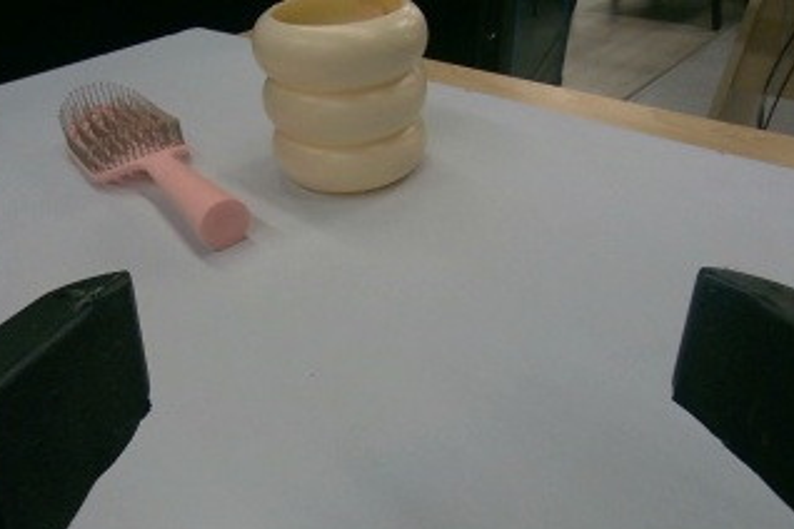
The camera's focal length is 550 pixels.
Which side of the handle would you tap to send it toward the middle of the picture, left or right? left
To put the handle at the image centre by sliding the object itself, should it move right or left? right
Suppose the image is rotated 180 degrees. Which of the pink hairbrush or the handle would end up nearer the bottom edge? the pink hairbrush
